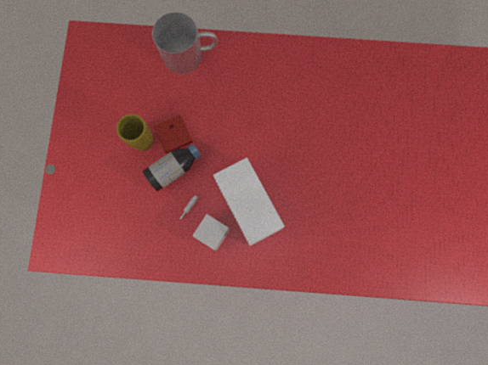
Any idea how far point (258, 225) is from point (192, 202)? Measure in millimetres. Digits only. 161
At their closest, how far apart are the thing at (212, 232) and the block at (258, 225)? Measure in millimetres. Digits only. 21
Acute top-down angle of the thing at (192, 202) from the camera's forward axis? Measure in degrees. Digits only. 38
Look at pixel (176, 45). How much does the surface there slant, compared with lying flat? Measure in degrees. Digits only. 0
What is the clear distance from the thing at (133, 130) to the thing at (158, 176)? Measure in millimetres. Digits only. 39
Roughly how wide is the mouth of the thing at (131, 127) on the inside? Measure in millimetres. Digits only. 48
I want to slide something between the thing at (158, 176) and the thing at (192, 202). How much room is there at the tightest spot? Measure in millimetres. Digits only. 50
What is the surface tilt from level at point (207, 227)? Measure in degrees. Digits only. 0
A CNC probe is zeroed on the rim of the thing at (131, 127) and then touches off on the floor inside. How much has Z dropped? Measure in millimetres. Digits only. 78
